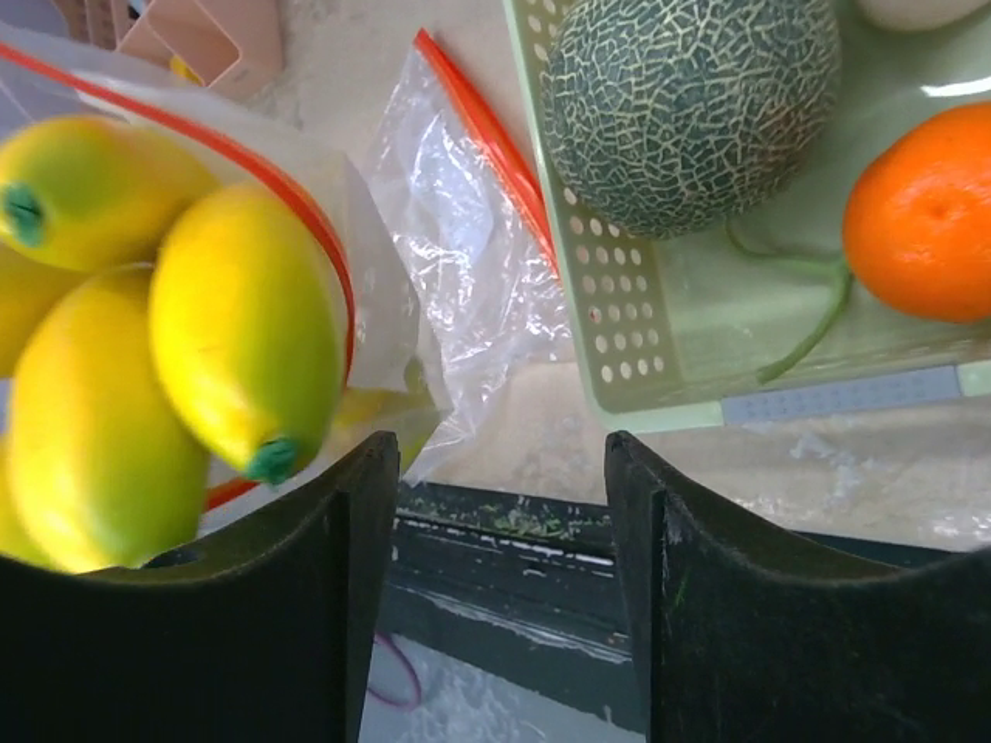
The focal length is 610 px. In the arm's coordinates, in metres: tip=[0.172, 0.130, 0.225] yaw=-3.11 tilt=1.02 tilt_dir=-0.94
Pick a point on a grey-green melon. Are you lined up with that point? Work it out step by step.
Grey-green melon: pixel (686, 107)
Going straight down, the gripper lands at: (736, 386)
Offset right in the image ≈ -0.001 m
Offset up in the image ≈ 0.101 m
Image right, in the arm's axes = (cos(yaw), sin(yaw)) = (cos(-3.11), sin(-3.11)) = (-1.000, -0.032)
Image up, in the arm's axes = (-sin(yaw), cos(yaw)) = (0.032, -1.000)
Move = offset right × image right + offset up × image up = -0.001 × (-1.000, -0.032) + 0.101 × (0.032, -1.000) = (0.004, -0.101) m
New position = tip + move = (0.172, 0.130) + (0.004, -0.101) = (0.176, 0.029) m
Distance to move = √(0.004² + (-0.101)²) = 0.101 m
Lined up (within 0.02 m)? 0.101 ≥ 0.02, so no
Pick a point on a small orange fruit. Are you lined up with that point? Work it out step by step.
Small orange fruit: pixel (917, 220)
Going straight down, the gripper lands at: (736, 386)
Offset right in the image ≈ 0.062 m
Offset up in the image ≈ 0.062 m
Image right, in the arm's axes = (cos(yaw), sin(yaw)) = (cos(-3.11), sin(-3.11)) = (-1.000, -0.032)
Image up, in the arm's axes = (-sin(yaw), cos(yaw)) = (0.032, -1.000)
Move = offset right × image right + offset up × image up = 0.062 × (-1.000, -0.032) + 0.062 × (0.032, -1.000) = (-0.060, -0.064) m
New position = tip + move = (0.172, 0.130) + (-0.060, -0.064) = (0.112, 0.066) m
Distance to move = √((-0.060)² + (-0.064)²) = 0.088 m
Lined up (within 0.02 m)? 0.088 ≥ 0.02, so no
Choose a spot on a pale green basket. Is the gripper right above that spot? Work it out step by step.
Pale green basket: pixel (678, 318)
Going straight down, the gripper lands at: (736, 386)
Offset right in the image ≈ -0.060 m
Offset up in the image ≈ 0.027 m
Image right, in the arm's axes = (cos(yaw), sin(yaw)) = (cos(-3.11), sin(-3.11)) = (-1.000, -0.032)
Image up, in the arm's axes = (-sin(yaw), cos(yaw)) = (0.032, -1.000)
Move = offset right × image right + offset up × image up = -0.060 × (-1.000, -0.032) + 0.027 × (0.032, -1.000) = (0.061, -0.025) m
New position = tip + move = (0.172, 0.130) + (0.061, -0.025) = (0.233, 0.105) m
Distance to move = √(0.061² + (-0.025)²) = 0.066 m
Lined up (within 0.02 m)? 0.066 ≥ 0.02, so no
